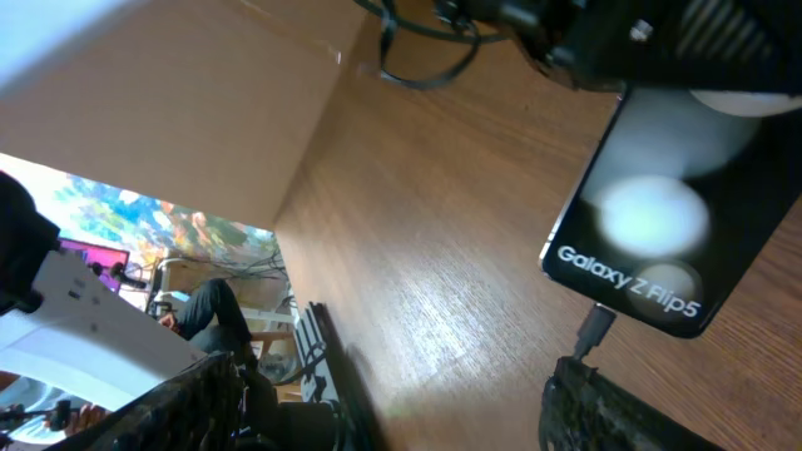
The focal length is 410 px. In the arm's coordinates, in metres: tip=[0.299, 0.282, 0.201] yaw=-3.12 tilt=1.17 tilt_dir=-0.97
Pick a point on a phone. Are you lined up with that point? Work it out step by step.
Phone: pixel (686, 194)
Going straight down, the gripper lands at: (717, 401)
Gap right in the picture ≈ 0.039 m, ignoring height (the point only appears left of the landing spot because of the viewpoint)
Gap up in the picture ≈ 0.072 m
Picture right, in the arm's axes = (cos(yaw), sin(yaw)) = (cos(-3.12), sin(-3.12)) = (-1.000, -0.022)
Picture up, in the arm's axes = (-sin(yaw), cos(yaw)) = (0.022, -1.000)
Move = gap right × picture right + gap up × picture up = 0.039 × (-1.000, -0.022) + 0.072 × (0.022, -1.000) = (-0.037, -0.073) m
New position = tip + move = (0.299, 0.282) + (-0.037, -0.073) = (0.262, 0.209) m
Length of the move = √((-0.037)² + (-0.073)²) = 0.082 m
Lined up (within 0.02 m)? 0.082 ≥ 0.02, so no
